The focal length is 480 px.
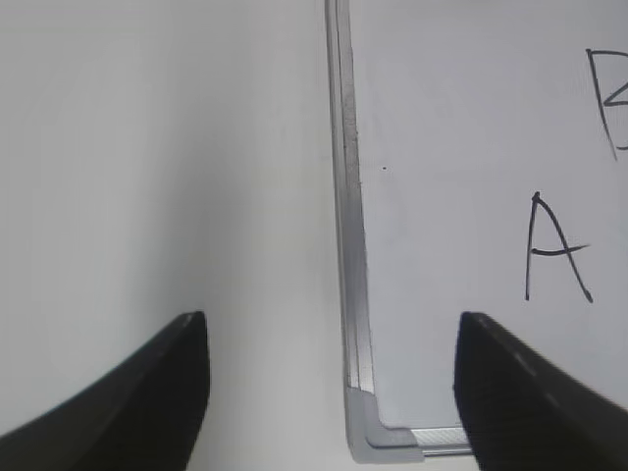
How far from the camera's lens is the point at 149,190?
37.5cm

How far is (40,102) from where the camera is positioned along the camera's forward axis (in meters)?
0.390

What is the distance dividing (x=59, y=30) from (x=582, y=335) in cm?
47.5

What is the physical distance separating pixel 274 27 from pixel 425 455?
13.84 inches

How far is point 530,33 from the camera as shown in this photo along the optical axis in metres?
0.409

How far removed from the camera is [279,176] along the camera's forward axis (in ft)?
1.249

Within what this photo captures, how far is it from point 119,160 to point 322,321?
0.201m

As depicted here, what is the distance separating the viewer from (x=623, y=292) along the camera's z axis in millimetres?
359

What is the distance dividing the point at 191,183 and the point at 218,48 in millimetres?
119

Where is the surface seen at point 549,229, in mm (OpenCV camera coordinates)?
(179, 7, 369)

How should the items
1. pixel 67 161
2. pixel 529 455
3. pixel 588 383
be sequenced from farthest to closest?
1. pixel 67 161
2. pixel 588 383
3. pixel 529 455

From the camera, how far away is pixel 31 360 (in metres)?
0.343

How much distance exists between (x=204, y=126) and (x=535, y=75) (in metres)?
0.273

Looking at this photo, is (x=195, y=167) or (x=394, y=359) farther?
(x=195, y=167)

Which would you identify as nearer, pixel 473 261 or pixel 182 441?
pixel 182 441

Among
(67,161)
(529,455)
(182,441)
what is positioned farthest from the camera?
(67,161)

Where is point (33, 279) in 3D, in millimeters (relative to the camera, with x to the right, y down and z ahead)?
(-205, 44, 356)

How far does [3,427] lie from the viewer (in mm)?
332

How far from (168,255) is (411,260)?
18.2 centimetres

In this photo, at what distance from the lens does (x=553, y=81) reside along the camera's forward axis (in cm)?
39.8

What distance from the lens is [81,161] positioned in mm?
379

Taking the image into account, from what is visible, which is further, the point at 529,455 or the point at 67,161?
the point at 67,161

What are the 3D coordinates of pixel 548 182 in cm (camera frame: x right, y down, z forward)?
(18.1, -2.9, 37.7)
